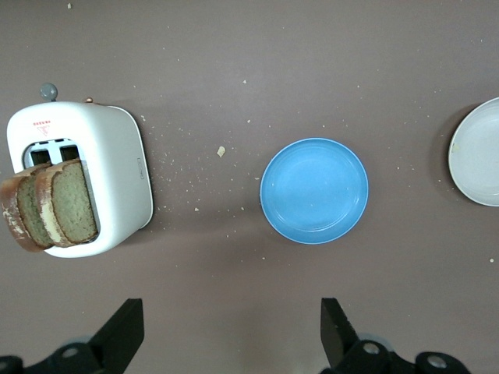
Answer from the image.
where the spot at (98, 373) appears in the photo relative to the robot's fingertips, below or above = below
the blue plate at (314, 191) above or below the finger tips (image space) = above
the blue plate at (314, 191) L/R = right
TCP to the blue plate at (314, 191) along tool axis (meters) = 0.411
